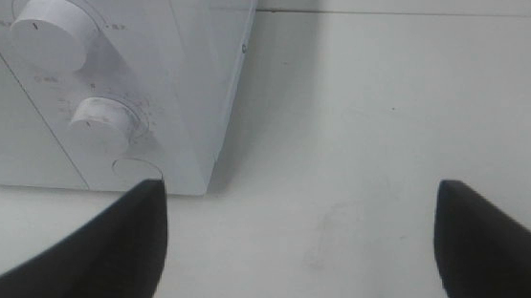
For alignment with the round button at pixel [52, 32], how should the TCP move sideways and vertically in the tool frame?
Left by 0.12 m; up by 0.01 m.
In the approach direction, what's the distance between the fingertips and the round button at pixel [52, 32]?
0.13 m.
